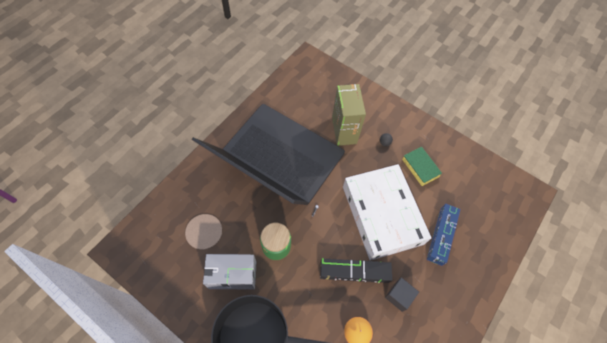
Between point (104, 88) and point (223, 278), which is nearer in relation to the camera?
point (223, 278)

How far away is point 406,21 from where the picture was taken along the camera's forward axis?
105.78 inches

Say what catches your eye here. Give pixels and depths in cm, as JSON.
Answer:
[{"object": "block", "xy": [401, 294], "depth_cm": 96.3}, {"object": "box", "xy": [385, 212], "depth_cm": 104.6}]

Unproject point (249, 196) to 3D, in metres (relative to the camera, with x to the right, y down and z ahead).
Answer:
(-0.154, 0.072, 1.122)

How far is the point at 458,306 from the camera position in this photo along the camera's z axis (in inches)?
39.63

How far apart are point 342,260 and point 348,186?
0.201 m

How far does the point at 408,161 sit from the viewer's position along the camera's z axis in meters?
1.160

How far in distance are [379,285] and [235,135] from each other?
596 mm

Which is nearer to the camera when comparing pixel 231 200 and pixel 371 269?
pixel 371 269

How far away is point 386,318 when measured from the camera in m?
0.989

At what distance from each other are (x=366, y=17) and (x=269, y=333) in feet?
7.592

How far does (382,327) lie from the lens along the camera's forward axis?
0.979m

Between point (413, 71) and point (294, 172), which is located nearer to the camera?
point (294, 172)

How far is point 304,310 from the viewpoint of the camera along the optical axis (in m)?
0.992

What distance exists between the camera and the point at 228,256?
3.173ft

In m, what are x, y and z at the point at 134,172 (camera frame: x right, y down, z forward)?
(-0.910, 0.006, 2.130)

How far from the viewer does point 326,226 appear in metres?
1.090

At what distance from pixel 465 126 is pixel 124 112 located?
2002 mm
